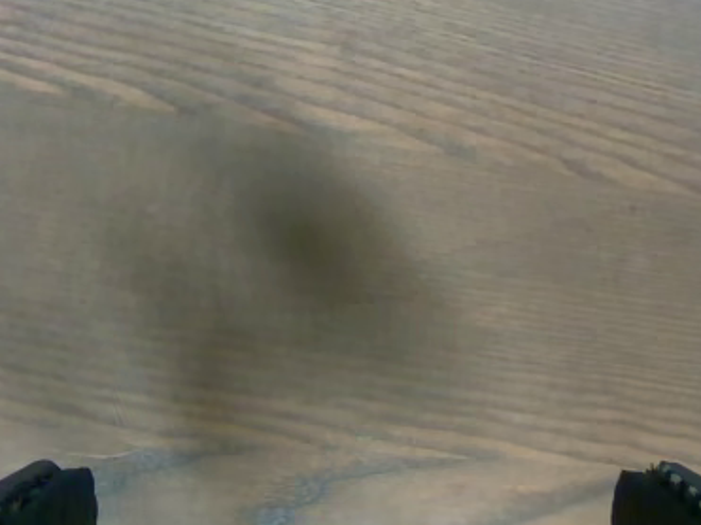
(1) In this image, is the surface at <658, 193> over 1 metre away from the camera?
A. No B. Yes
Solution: A
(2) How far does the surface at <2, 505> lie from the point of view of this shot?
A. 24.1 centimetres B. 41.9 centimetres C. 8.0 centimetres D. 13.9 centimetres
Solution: C
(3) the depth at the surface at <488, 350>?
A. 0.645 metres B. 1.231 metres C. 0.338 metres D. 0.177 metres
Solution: C
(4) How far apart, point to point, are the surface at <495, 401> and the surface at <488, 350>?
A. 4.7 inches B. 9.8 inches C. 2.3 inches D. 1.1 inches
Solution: D
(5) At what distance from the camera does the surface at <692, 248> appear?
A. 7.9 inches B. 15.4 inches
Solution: B
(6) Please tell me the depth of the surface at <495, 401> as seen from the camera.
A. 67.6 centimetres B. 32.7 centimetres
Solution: B
